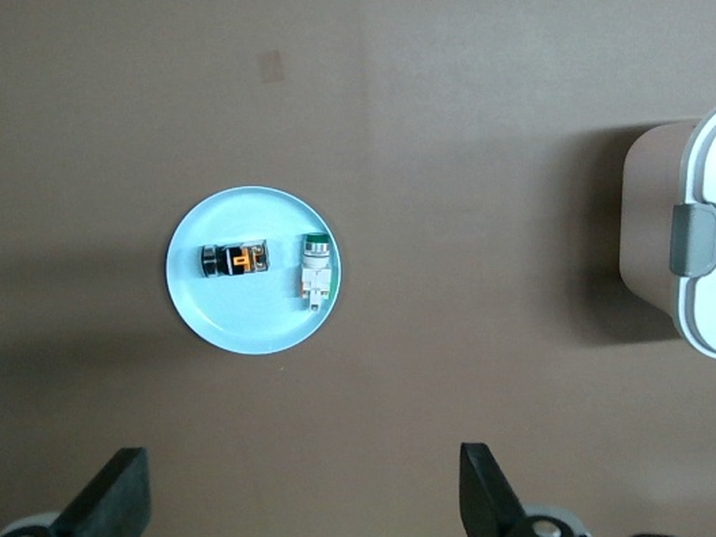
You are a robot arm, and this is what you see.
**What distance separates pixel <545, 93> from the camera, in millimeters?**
About 569 mm.

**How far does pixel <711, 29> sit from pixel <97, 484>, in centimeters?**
About 70.5 cm.

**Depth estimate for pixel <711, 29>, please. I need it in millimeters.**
About 573 mm.

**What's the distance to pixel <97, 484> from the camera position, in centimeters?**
About 12.6 cm.

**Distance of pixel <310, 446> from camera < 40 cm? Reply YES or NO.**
NO.

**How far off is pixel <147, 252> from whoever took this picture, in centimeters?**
About 56.1 cm.

